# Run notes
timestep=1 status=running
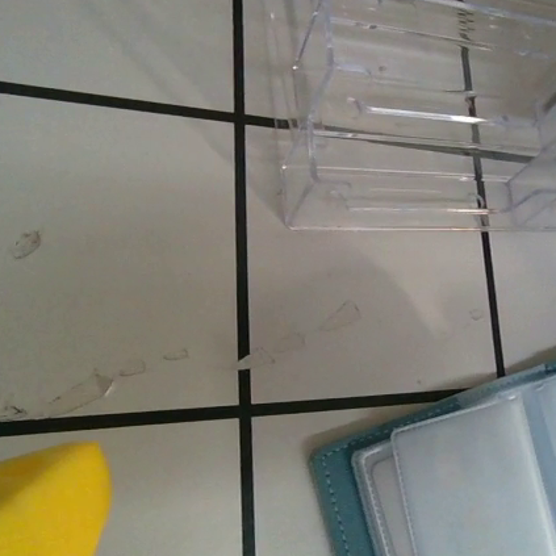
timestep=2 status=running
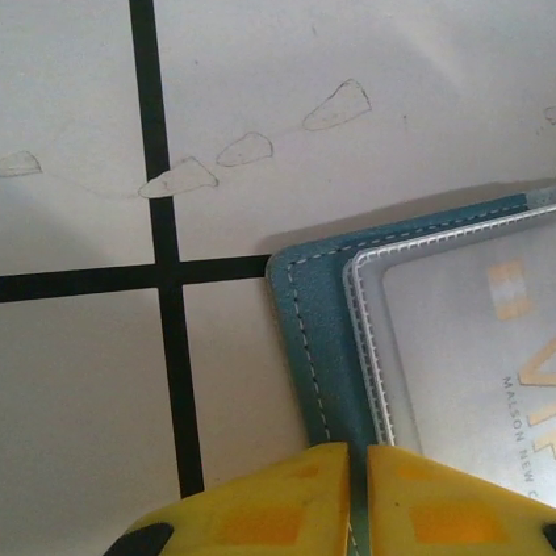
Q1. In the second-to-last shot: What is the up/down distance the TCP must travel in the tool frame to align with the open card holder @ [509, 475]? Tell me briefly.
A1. 7.1 cm down.

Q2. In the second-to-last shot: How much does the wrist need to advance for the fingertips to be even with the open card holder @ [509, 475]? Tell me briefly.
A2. About 6.5 cm.

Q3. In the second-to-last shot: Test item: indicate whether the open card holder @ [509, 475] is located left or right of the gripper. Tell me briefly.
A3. Should be right.

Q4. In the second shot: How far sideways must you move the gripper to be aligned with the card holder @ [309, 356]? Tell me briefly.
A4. Around 0.8 cm to the left.

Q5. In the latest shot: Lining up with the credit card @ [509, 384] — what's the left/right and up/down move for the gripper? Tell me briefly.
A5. Approximately 3.1 cm to the right and 0.8 cm up.

